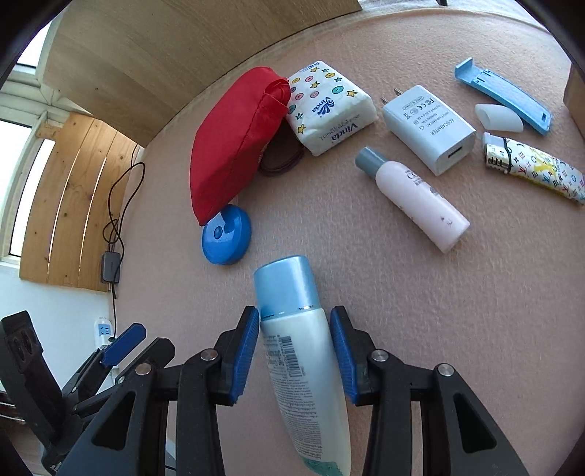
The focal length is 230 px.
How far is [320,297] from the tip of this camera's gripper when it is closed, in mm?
19

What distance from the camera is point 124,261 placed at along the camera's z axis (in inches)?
14.18

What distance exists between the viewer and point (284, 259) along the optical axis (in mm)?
117

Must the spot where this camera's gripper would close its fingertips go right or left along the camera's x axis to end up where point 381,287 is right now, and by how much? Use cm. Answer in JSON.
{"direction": "right", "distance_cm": 4.6}

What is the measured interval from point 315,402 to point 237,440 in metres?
0.128

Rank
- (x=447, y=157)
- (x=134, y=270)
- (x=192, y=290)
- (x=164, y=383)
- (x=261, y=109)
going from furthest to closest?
(x=134, y=270) → (x=192, y=290) → (x=261, y=109) → (x=447, y=157) → (x=164, y=383)

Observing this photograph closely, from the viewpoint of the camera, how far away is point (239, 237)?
0.161 metres

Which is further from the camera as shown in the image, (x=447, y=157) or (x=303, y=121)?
(x=303, y=121)

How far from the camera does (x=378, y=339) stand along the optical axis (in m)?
0.110

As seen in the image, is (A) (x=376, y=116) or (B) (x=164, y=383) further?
(A) (x=376, y=116)

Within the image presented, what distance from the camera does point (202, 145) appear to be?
15.5cm

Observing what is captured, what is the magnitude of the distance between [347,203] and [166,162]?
0.320 meters

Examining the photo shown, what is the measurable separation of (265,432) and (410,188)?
0.194 meters

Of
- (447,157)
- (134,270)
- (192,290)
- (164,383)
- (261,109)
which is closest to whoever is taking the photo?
(164,383)

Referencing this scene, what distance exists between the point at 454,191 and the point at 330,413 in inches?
5.29

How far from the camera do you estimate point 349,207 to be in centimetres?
13.1

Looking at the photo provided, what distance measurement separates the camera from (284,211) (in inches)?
6.16

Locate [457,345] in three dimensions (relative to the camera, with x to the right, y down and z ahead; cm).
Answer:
(8.4, 4.6, 8.6)

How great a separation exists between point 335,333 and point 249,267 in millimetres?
87

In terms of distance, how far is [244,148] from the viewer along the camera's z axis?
5.08 inches

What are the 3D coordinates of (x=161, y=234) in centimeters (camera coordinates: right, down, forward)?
(-17.6, -2.7, 26.4)

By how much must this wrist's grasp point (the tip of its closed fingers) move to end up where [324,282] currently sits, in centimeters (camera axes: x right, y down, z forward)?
(1.7, -2.0, 0.4)

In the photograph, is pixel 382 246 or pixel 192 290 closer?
pixel 382 246

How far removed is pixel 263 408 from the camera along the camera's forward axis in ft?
0.466

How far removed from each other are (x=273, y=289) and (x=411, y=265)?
0.073 metres

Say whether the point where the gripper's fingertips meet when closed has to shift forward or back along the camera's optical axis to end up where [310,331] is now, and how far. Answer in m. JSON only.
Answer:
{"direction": "back", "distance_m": 0.023}

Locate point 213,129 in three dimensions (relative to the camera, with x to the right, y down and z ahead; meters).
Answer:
(-0.062, -0.096, 0.147)
